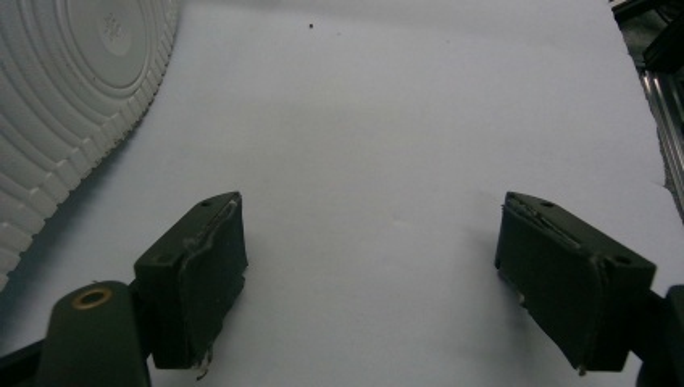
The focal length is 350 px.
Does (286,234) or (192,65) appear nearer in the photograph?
(286,234)

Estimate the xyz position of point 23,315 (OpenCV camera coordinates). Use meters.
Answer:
(-0.078, 0.030, 0.085)

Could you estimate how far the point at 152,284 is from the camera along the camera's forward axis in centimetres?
6.0

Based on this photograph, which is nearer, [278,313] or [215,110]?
[278,313]

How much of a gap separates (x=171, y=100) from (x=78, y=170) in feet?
0.155

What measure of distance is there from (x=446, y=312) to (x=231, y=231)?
6.2cm

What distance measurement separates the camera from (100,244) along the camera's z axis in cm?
10.7

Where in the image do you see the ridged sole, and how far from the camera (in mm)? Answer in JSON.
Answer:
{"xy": [73, 104], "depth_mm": 98}

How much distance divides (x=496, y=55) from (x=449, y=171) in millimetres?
66

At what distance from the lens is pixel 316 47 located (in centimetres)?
15.1

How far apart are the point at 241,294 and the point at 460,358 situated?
6.3 cm

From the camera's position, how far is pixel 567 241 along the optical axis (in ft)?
0.219

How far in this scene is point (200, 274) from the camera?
6.7 centimetres

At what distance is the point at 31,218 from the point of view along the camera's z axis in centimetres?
8.8

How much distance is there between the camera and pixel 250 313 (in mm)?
98

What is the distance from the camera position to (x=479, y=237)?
0.109 meters

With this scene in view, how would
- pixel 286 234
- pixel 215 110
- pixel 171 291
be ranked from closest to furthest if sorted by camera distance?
pixel 171 291 → pixel 286 234 → pixel 215 110

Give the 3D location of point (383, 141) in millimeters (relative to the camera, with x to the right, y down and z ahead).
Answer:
(15, -19, 127)
